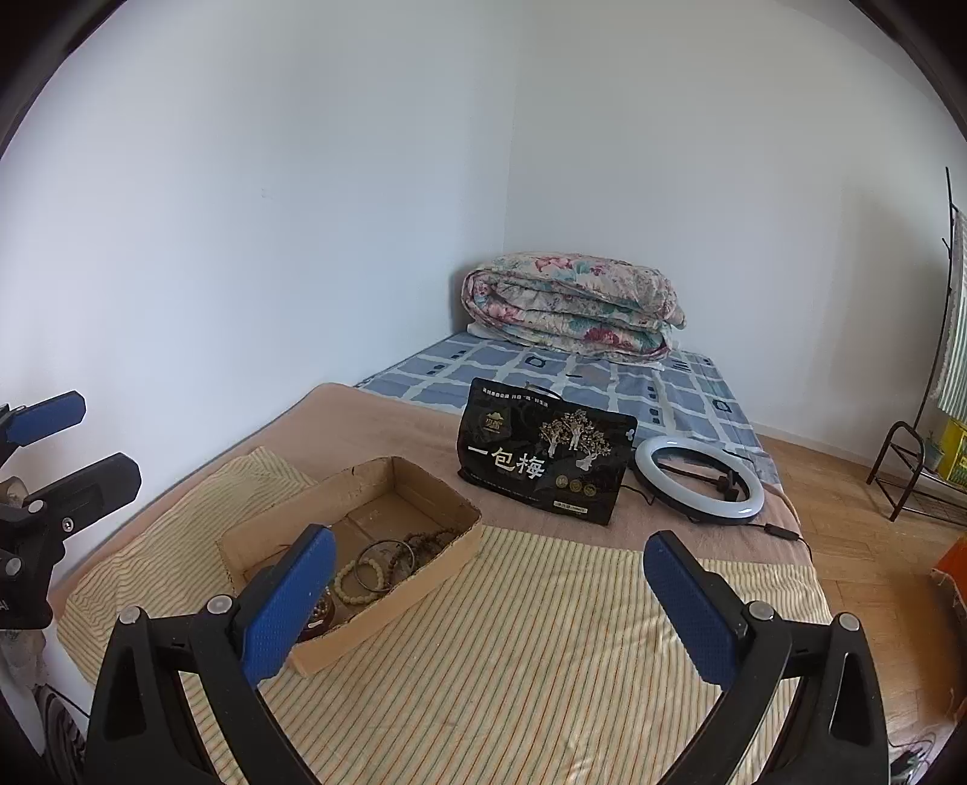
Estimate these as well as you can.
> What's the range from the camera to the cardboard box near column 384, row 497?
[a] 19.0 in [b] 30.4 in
a
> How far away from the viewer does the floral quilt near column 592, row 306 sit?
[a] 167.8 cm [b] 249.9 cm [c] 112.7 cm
c
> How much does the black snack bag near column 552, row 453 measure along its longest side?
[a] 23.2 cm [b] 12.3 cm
a
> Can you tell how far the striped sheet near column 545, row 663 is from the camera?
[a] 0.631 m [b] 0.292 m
b
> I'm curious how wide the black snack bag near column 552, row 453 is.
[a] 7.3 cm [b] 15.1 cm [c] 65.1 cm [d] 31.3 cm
b
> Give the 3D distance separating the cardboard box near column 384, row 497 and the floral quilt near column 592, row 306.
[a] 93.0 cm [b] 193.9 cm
a
